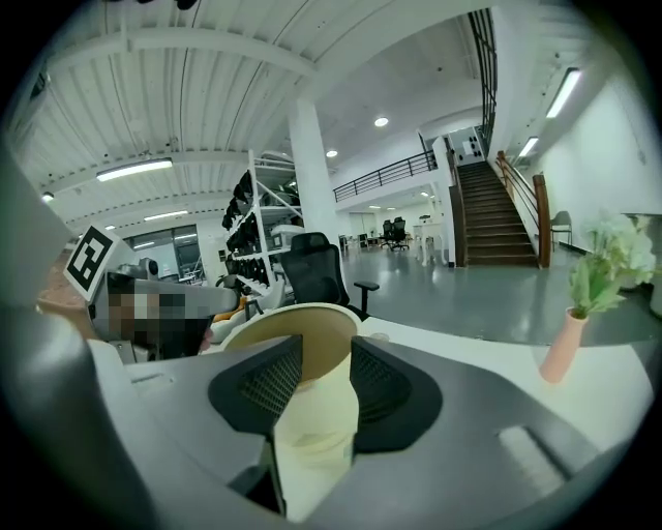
Using depth, how far is the spot at x=311, y=355 from the cream container at x=271, y=324 in metres? A rough figure will do. Reply in plain English.
Answer: Straight line: 0.1 m.
camera to the spot at x=325, y=253 distance pls
(in metres) A rough figure will do. Reply in plain English.
Answer: Approximately 1.4 m.
